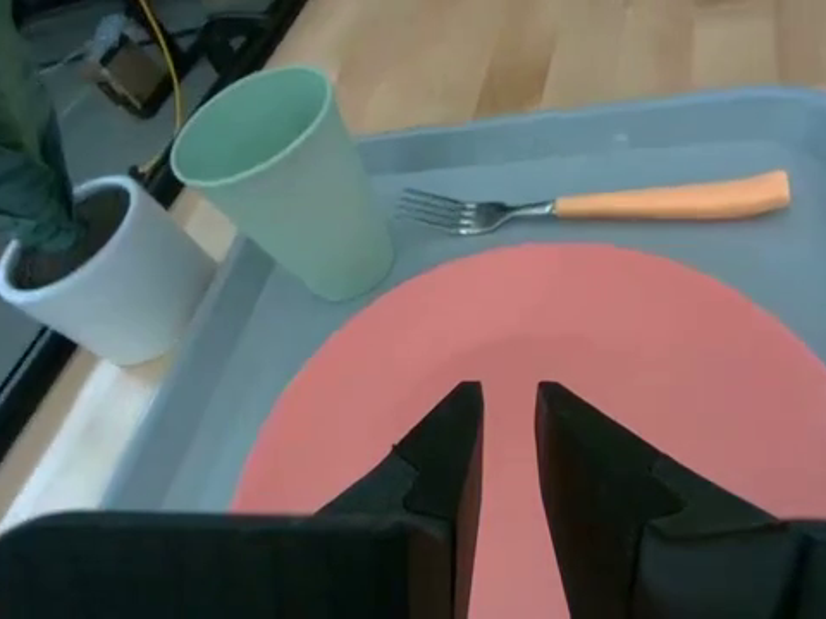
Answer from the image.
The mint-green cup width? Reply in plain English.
Approximately 6.8 cm.

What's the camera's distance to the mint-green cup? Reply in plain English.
The depth is 24.1 cm.

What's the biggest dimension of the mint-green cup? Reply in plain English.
11.6 cm or so.

